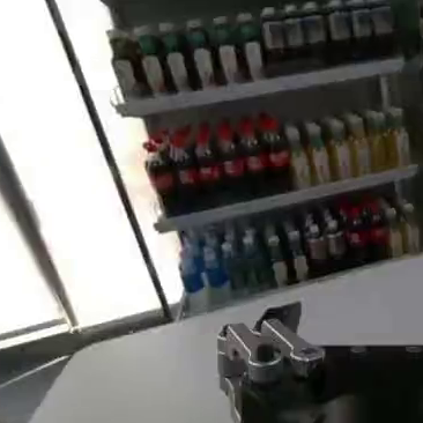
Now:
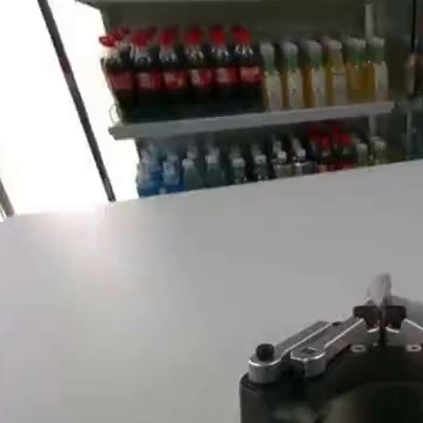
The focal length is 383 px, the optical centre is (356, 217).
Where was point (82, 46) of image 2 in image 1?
[127, 146]
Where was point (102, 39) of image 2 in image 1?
[146, 146]
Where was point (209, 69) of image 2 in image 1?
[241, 159]
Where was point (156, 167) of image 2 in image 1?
[197, 251]
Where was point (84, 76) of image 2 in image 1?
[129, 172]
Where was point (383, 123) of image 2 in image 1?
[408, 185]
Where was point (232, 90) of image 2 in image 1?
[264, 175]
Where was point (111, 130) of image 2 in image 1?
[156, 225]
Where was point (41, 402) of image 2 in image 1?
out of view
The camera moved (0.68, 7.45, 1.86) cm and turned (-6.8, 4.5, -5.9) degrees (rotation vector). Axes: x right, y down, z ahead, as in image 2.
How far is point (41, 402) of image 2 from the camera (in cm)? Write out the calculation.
Same point in image 1: out of view, so can't triangulate
Estimated depth ≈ 23.6 cm
